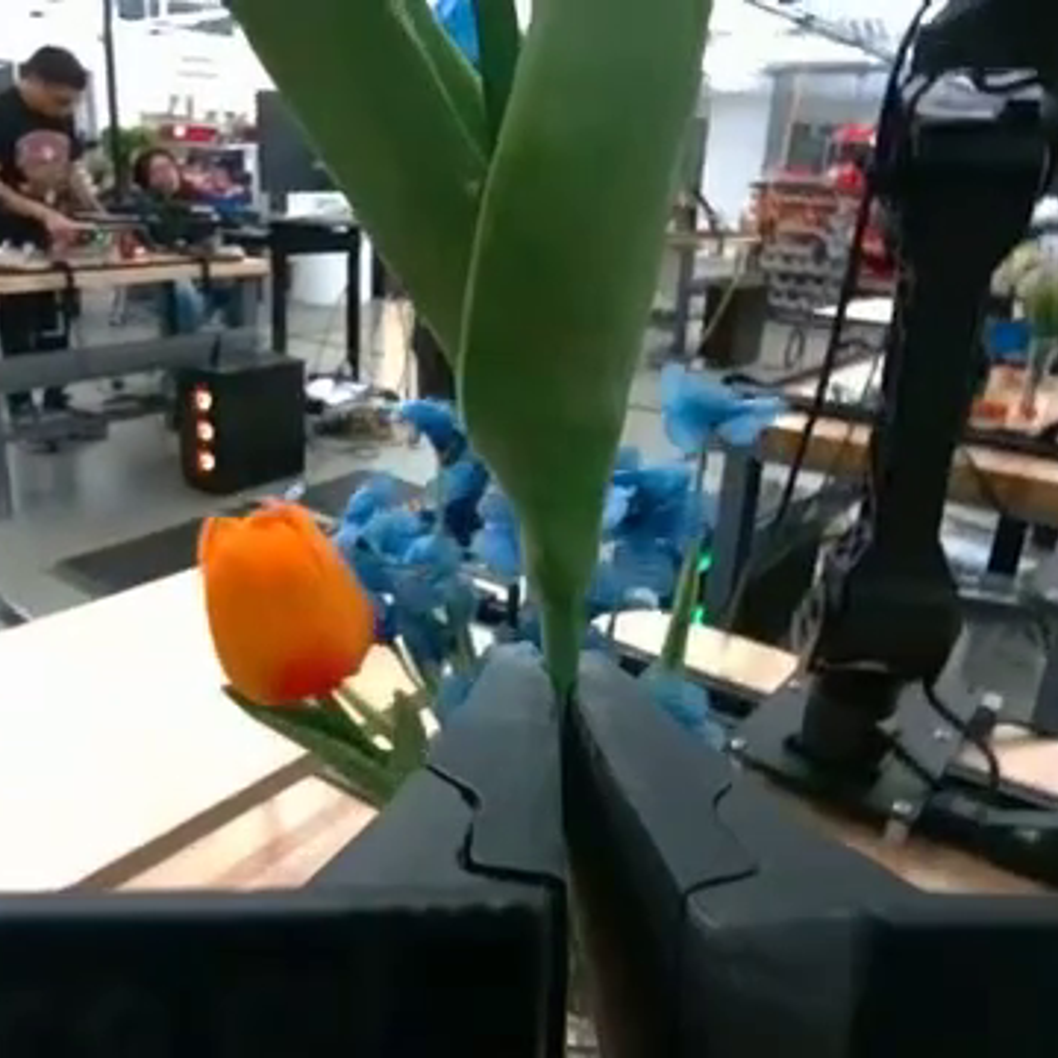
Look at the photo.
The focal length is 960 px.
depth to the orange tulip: 19.6 centimetres
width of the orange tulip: 3.2 centimetres
